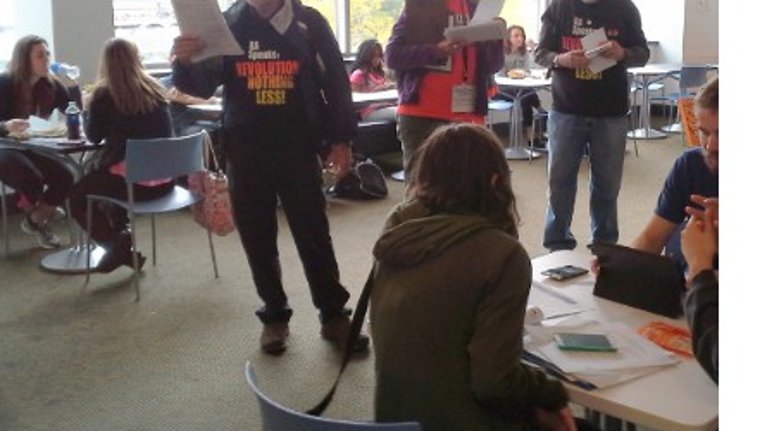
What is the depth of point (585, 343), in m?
1.760
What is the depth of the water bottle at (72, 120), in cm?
476.2
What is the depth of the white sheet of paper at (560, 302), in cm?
201.0
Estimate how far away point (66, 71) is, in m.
5.660
